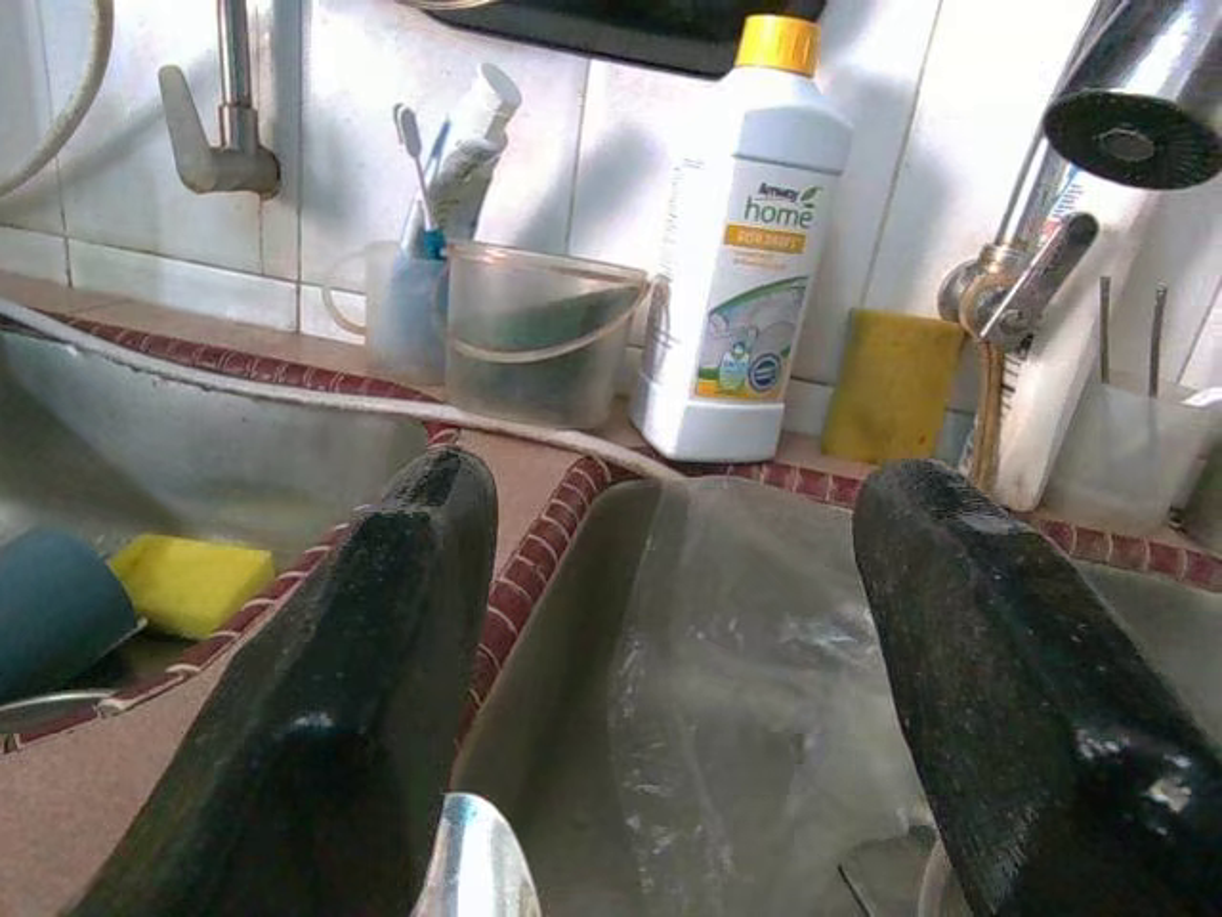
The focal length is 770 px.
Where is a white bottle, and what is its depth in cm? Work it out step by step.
Position in the image: (760, 167)
Edges: (668, 222), (819, 259)
Apparent span = √((819 - 668)² + (259 - 222)²) = 155 px
Real span ≈ 8.2 cm
Distance = focal length × real span / apparent span = 770 × 8.2 / 155 = 40.7 cm
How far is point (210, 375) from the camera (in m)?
0.47
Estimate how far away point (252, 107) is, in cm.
48.7
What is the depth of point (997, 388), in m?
0.43
